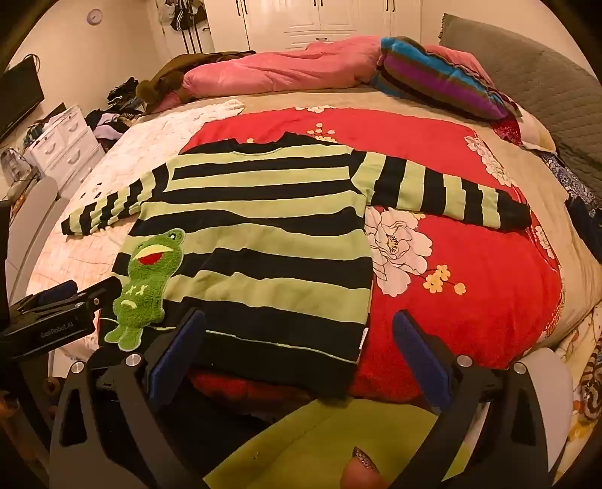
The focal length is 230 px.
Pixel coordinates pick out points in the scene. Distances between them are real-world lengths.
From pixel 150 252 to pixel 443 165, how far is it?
59.8 cm

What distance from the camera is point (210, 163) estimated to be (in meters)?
0.470

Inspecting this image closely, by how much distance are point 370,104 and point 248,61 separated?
23.31 inches

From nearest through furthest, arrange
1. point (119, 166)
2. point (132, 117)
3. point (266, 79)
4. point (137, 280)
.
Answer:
point (137, 280) → point (119, 166) → point (266, 79) → point (132, 117)

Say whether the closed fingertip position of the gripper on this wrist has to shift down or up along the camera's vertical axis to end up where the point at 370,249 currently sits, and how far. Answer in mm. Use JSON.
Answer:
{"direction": "up", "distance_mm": 34}

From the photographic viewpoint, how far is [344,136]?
49.8 cm

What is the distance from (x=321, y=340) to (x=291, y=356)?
38 millimetres

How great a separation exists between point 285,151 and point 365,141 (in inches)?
7.41

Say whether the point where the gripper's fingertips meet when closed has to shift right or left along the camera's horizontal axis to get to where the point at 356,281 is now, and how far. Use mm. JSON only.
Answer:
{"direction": "right", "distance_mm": 68}

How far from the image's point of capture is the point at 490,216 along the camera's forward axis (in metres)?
0.312

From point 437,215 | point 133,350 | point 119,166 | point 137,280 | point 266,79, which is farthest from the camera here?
point 266,79

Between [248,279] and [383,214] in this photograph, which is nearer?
[248,279]

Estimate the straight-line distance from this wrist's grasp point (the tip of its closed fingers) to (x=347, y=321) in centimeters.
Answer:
13.6

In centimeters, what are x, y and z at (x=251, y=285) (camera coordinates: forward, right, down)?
(28.2, -5.9, 4.7)

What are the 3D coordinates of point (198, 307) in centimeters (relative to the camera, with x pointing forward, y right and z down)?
(27.3, -13.0, 7.7)

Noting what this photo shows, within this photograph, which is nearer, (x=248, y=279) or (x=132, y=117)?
(x=248, y=279)

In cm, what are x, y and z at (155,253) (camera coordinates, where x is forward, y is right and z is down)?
(31.6, -22.7, 1.0)

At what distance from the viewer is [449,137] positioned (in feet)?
1.597

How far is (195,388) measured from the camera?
24.9 centimetres

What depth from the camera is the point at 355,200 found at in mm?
346

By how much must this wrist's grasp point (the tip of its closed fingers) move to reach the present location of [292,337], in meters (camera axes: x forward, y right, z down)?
(0.116, -0.009, 0.064)

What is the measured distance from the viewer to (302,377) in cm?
22.3

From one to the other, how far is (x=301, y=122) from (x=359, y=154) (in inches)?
8.57

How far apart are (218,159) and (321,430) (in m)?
0.533

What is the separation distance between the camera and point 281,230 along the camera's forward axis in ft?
1.085

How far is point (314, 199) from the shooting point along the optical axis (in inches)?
14.58

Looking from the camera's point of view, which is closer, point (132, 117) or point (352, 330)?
point (352, 330)
